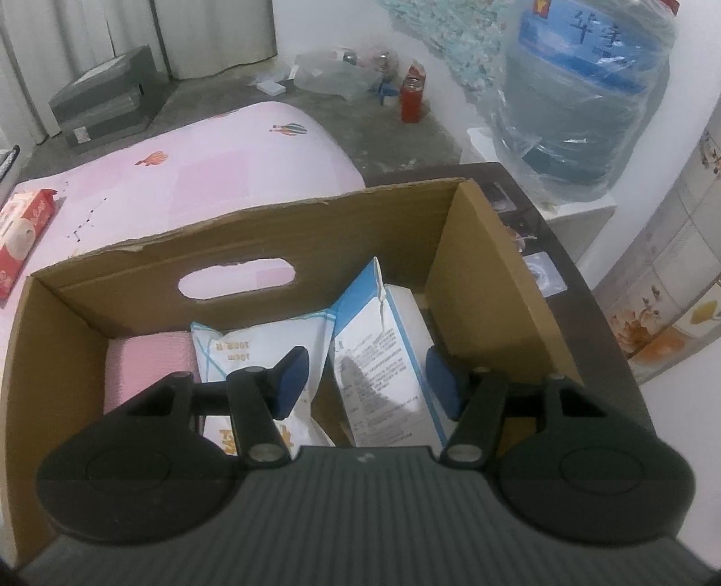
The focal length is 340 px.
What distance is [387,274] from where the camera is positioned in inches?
8.48

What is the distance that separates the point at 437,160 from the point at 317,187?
911 millimetres

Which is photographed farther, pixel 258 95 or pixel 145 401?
pixel 258 95

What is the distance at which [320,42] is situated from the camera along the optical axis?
5.014 feet

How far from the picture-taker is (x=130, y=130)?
130.8 cm

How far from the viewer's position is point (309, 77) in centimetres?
141.1

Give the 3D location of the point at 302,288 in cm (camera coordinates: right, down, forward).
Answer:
(-4.0, 0.5, 20.8)

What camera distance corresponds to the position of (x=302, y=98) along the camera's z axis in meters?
1.41

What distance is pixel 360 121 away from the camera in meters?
1.28

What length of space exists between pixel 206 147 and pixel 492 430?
0.45m

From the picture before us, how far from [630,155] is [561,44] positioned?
11.00 inches

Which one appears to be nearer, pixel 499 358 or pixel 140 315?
pixel 499 358

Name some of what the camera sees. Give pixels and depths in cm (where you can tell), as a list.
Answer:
- white cotton swab pack (252, 347): 19.0 cm
- cardboard box (315, 234): 17.3 cm
- blue-and-white packet (378, 356)
- red can (411, 100): 121.3 cm
- water jug (581, 99)

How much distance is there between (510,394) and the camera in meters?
0.08

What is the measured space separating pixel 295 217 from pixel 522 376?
0.424 feet

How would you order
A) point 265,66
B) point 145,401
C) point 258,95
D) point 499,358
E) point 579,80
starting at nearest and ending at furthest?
point 145,401, point 499,358, point 579,80, point 258,95, point 265,66

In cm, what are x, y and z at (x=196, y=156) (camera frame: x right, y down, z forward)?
(-21.7, -15.7, 37.0)

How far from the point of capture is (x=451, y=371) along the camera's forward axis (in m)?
0.10
